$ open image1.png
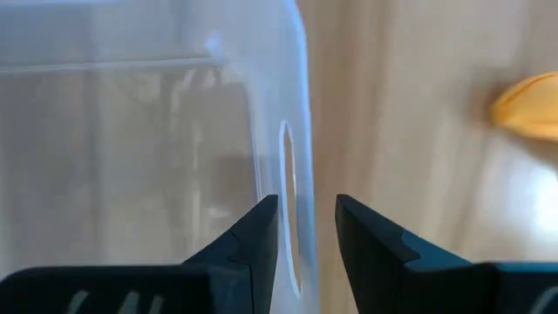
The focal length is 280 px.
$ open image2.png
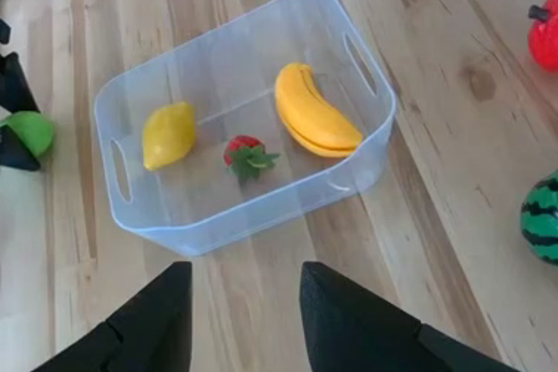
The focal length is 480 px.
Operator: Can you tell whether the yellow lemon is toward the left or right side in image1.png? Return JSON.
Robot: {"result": "right"}
